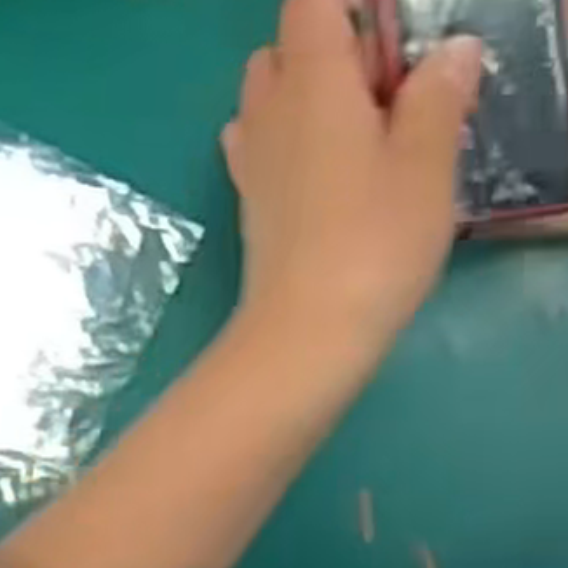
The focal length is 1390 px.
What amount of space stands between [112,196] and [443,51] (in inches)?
6.21

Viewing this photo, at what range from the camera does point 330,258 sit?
0.384 m

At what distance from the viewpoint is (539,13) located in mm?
423

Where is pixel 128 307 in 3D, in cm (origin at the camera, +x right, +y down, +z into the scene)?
(-5.8, 0.9, 52.2)

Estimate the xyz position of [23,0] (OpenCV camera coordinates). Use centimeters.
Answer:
(-9.8, -10.7, 52.7)

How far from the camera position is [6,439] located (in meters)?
0.520

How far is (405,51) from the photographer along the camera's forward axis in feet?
1.374

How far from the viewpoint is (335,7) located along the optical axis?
41.1cm

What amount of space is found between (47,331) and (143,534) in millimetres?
174

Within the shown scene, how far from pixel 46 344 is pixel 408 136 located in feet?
0.599

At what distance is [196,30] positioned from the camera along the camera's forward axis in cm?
53.2

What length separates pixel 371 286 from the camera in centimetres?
38.5

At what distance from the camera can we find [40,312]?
1.712 ft

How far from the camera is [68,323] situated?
52.2 cm

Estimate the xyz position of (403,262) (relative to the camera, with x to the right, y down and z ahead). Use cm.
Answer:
(3.4, -0.6, 38.9)
